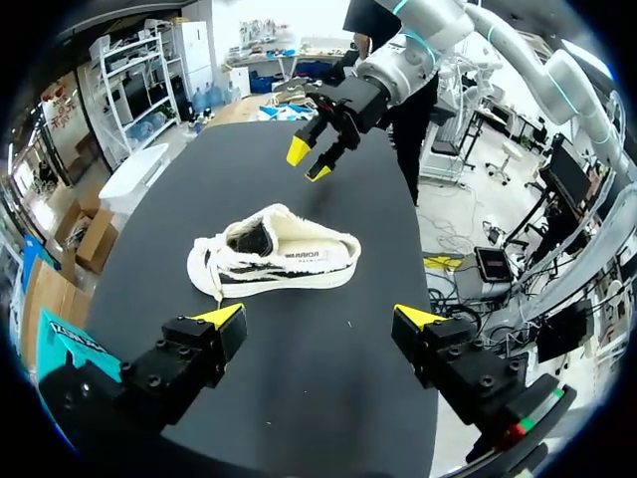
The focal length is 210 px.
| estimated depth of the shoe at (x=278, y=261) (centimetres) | 22.7 |
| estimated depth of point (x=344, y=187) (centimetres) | 44.1 |
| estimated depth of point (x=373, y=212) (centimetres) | 40.0 |
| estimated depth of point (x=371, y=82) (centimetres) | 25.4 |
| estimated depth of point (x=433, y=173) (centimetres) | 162.5 |
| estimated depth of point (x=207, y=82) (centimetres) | 274.8 |
